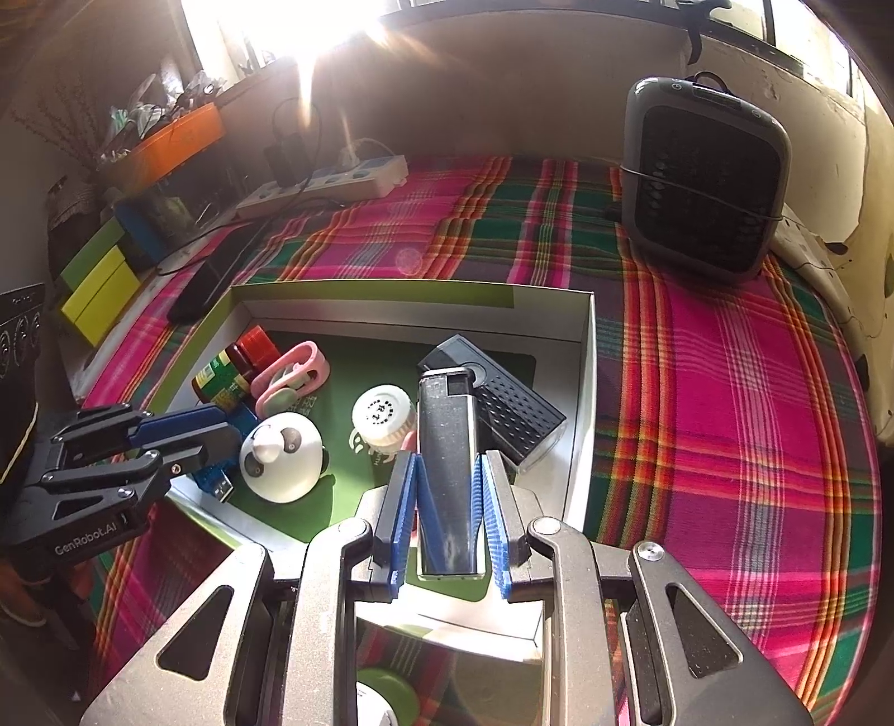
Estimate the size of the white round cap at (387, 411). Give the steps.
Physical size: about 2.7 cm
Endpoints: (365, 441), (403, 391)
Apparent size = sqrt((403 - 365)^2 + (441 - 391)^2) = 63 px
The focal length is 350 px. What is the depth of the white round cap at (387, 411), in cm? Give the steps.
Distance from the camera = focal length * physical size / apparent size = 350 * 2.7 / 63 = 15.0 cm
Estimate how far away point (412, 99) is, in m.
0.317
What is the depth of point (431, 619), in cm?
10.6
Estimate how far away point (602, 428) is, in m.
0.142
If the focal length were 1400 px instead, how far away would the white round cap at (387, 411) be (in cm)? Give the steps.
Distance from the camera = focal length * physical size / apparent size = 1400 * 2.7 / 63 = 60.0 cm
